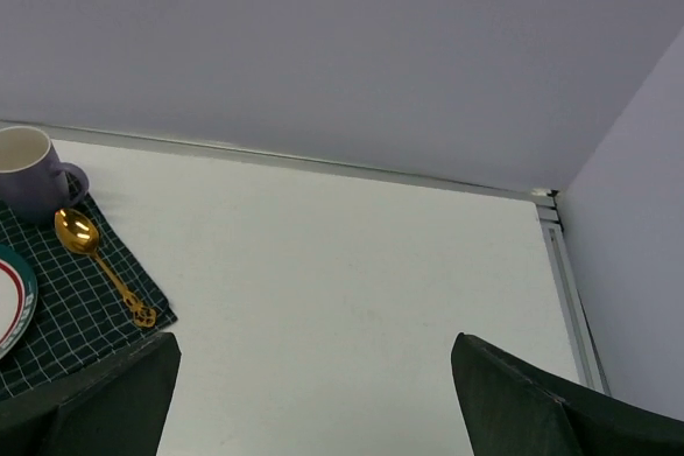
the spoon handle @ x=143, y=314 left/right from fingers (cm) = 19.3 left
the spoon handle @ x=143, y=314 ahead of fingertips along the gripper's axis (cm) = 22.8
